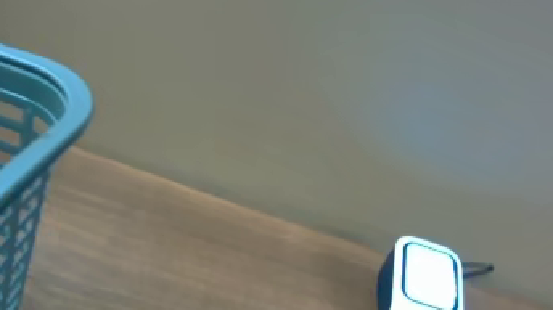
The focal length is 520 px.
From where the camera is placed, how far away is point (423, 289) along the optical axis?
2.114ft

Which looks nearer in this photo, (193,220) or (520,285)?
(193,220)

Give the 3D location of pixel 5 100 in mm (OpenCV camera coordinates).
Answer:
(-215, -44, 393)

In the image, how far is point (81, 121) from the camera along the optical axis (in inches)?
13.30

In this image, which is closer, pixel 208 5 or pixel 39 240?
pixel 39 240

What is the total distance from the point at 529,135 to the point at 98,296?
563 millimetres

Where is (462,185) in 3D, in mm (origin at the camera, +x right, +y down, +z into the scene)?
(251, 42, 744)

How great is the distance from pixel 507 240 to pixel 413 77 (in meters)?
0.29

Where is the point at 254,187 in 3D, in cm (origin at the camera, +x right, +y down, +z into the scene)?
(-3.5, 4.8, 78.3)

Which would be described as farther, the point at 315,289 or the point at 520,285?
the point at 520,285

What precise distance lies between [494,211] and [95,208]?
1.799 feet

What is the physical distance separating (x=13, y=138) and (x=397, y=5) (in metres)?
0.45

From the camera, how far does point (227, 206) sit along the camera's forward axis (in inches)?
30.27

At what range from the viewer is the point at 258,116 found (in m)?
0.72

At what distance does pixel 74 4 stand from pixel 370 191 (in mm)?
482

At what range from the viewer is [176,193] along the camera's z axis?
75.5cm

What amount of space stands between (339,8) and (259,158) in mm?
238

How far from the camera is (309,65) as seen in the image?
67.7 cm

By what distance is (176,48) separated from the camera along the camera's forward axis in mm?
683

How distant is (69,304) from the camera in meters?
0.54

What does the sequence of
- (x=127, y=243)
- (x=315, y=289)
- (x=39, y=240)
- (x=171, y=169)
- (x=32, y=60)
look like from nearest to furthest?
(x=32, y=60)
(x=39, y=240)
(x=127, y=243)
(x=315, y=289)
(x=171, y=169)

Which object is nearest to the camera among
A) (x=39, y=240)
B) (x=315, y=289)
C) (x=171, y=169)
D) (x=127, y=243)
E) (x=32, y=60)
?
(x=32, y=60)

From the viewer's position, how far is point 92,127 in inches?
29.80
